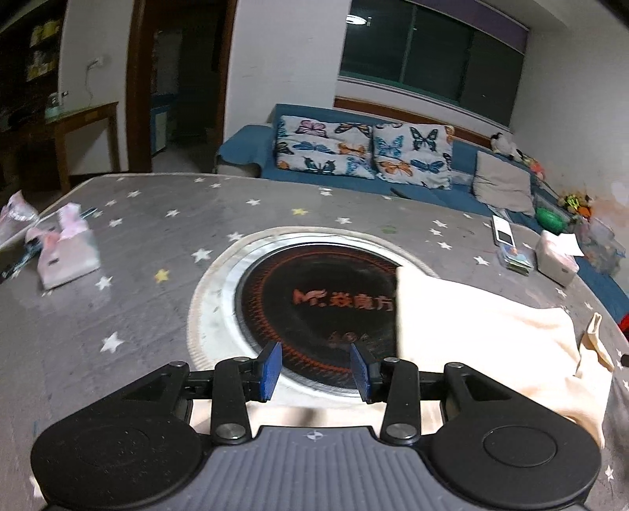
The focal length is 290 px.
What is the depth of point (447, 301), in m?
0.333
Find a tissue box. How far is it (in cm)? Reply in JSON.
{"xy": [560, 267], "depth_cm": 42.0}
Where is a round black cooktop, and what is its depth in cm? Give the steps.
Pixel: (315, 298)
Endpoints: (237, 315), (395, 316)
Size in the image = √((395 - 237)² + (316 - 315)²) = 158 px
True size ≈ 16.9 cm
Depth = focal length × true size / size in the image = 290 × 16.9 / 158 = 31.0 cm
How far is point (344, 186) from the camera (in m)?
1.520
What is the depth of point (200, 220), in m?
0.415
